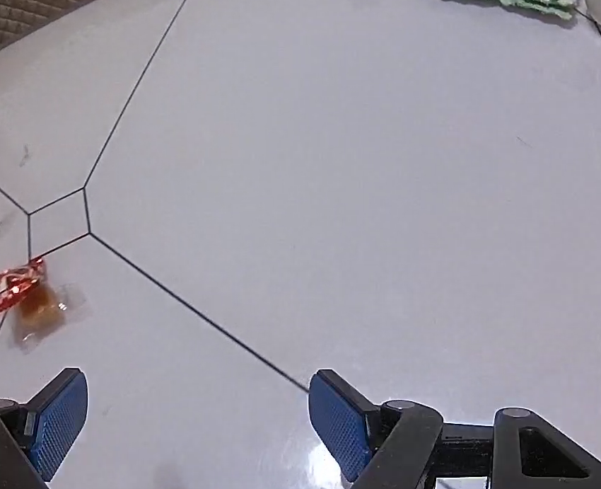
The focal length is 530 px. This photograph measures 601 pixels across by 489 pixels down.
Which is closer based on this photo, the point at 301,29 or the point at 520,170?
the point at 520,170

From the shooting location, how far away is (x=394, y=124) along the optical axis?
30.7cm

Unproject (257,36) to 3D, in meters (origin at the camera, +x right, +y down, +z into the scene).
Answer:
(-0.030, -0.166, 0.400)

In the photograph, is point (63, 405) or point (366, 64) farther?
point (366, 64)

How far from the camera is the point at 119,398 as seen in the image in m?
0.233

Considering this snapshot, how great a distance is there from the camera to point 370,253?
0.256 meters

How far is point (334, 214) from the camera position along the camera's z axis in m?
0.275

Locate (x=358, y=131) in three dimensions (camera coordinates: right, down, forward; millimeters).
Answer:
(35, -67, 309)

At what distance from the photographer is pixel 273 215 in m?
0.283

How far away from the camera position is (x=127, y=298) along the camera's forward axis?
26.8 centimetres

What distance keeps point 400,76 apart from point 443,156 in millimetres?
78

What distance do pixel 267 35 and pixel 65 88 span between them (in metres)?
0.187

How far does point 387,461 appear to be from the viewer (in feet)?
0.254

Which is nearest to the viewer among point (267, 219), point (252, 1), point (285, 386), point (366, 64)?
point (285, 386)

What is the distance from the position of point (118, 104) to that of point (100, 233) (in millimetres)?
134

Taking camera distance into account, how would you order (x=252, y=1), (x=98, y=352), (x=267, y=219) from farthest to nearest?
(x=252, y=1) > (x=267, y=219) > (x=98, y=352)

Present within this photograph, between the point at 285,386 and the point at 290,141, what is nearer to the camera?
the point at 285,386

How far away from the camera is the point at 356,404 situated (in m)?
0.108

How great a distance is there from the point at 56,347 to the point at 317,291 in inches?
5.57

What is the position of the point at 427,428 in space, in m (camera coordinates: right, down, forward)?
(0.024, 0.032, 0.089)

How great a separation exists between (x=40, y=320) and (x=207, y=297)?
0.095m

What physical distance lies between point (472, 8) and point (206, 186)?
0.252 meters

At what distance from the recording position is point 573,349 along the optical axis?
0.675 ft
